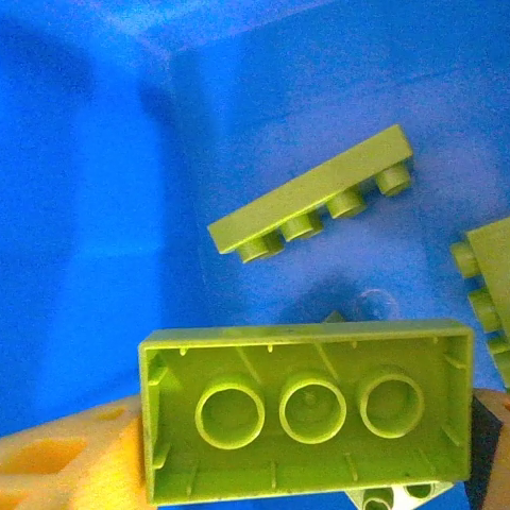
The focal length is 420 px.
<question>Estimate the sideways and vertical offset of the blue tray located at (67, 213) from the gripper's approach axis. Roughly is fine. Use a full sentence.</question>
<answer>Aligning the claw with the blue tray located at (67, 213) in the gripper's own frame takes 7 cm to the left and 3 cm up.</answer>
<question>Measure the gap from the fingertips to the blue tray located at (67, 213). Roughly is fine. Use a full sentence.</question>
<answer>The blue tray located at (67, 213) lies roughly 9 cm from the fingertips.</answer>
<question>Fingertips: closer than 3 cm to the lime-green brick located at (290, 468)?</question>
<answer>Yes</answer>
